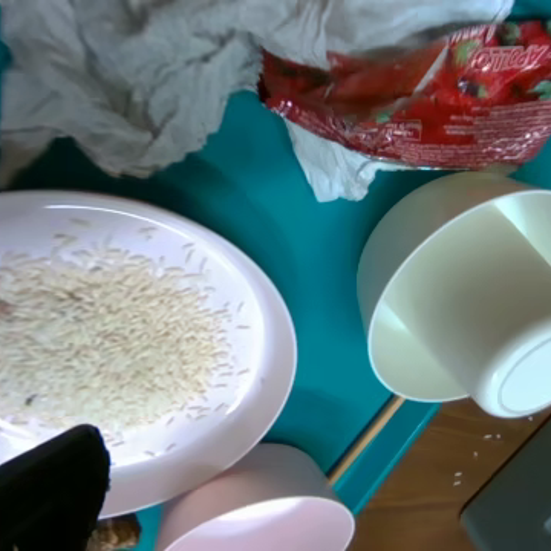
After a pan to centre the red wrapper that goes twice as far as needed, on which side of centre does the red wrapper end up, left or right?
left
Is it true that the red wrapper is anywhere but the left half of the image?
yes
